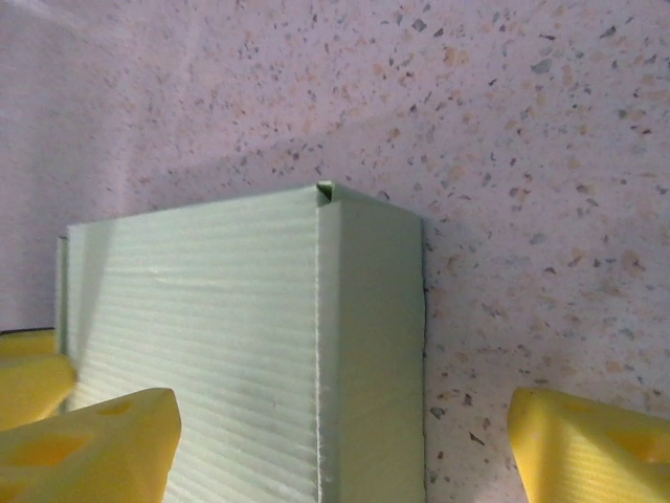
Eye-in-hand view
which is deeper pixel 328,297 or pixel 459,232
The more distant is pixel 459,232.
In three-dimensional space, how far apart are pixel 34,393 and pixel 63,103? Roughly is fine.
About 22 cm, straight-line.
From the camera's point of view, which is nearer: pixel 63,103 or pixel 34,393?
Going with pixel 34,393.
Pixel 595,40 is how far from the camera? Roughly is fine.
About 10 cm.
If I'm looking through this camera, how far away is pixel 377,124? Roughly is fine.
That's 13 cm.
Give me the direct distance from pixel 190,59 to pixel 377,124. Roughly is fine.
roughly 12 cm
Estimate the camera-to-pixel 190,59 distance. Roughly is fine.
It's 19 cm away.
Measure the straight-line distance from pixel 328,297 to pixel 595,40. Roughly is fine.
Roughly 9 cm in a straight line.
